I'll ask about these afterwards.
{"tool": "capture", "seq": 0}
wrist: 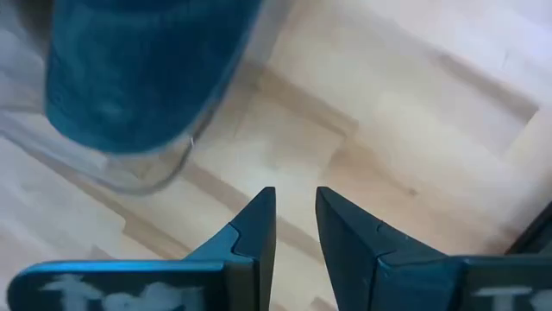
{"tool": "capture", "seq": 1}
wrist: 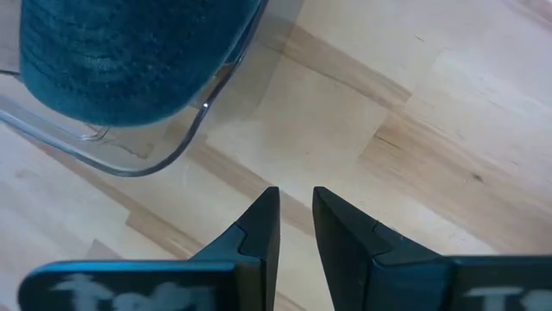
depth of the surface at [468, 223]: 18 cm
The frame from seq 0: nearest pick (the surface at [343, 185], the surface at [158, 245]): the surface at [343, 185]
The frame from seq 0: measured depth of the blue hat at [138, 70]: 24 cm
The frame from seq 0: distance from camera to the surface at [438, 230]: 23 cm
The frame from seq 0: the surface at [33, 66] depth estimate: 27 cm
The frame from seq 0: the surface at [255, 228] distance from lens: 7 cm
